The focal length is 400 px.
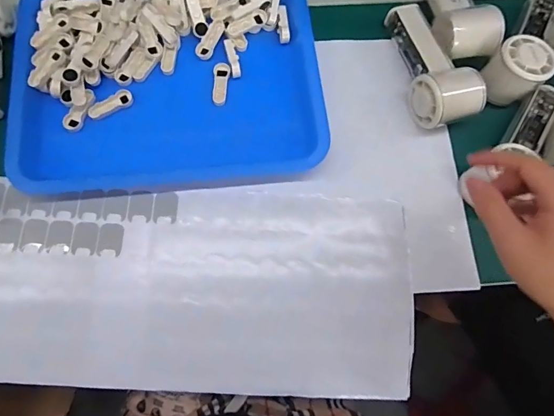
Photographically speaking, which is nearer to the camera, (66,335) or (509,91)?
(66,335)

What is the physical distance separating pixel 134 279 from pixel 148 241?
0.039 m

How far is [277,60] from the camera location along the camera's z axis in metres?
0.457

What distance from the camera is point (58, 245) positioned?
1.310 feet

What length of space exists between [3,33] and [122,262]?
0.992ft

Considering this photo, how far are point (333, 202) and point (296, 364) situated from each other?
0.164m

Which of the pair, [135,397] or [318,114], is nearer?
[318,114]

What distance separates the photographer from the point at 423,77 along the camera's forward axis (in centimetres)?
42.7

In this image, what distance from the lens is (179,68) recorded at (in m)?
0.448

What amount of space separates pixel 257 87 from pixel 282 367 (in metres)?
0.296

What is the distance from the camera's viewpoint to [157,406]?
19.68 inches

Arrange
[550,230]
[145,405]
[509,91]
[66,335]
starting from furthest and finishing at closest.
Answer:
[145,405] → [509,91] → [66,335] → [550,230]

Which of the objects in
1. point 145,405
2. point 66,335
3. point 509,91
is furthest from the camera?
point 145,405

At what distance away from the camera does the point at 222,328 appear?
39.8cm

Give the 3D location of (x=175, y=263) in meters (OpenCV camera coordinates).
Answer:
(-0.106, 0.056, 0.407)

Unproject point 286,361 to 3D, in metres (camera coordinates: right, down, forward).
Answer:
(0.006, 0.146, 0.402)

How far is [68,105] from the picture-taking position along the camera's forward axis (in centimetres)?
42.0

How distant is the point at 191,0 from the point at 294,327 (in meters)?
0.378

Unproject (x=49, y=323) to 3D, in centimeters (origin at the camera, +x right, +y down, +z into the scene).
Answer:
(-22.4, 11.2, 38.5)

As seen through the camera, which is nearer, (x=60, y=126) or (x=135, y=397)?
(x=60, y=126)

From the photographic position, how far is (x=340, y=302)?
41.8 cm

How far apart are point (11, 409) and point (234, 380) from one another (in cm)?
52.4

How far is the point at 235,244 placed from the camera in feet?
1.351
